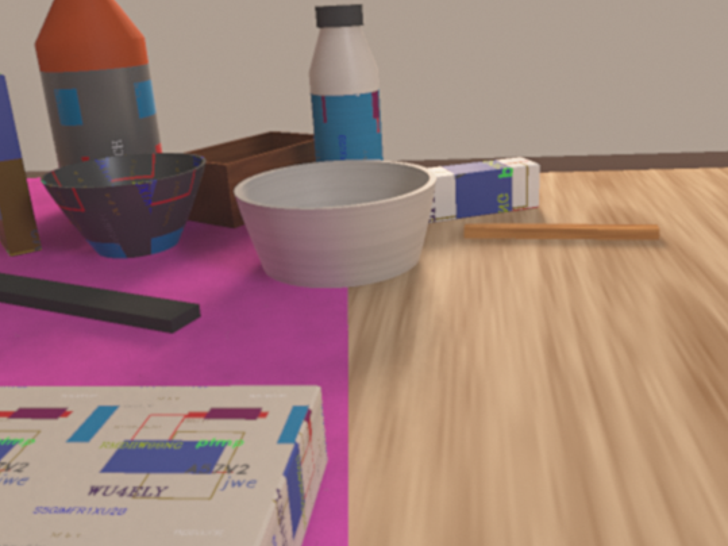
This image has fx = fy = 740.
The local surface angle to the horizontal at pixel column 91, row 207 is 66°.
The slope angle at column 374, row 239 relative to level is 76°.
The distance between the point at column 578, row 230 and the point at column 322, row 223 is 6.2 in.
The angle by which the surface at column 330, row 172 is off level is 80°.
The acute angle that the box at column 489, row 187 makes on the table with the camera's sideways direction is 15°.
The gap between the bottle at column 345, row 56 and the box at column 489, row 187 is 0.7 in.
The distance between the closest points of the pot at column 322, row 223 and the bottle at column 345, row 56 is 1.2 in.
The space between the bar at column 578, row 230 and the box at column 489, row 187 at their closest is 1.2 in.
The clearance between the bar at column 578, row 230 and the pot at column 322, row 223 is 1.2 in.
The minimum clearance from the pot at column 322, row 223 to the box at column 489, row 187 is 0.9 in.
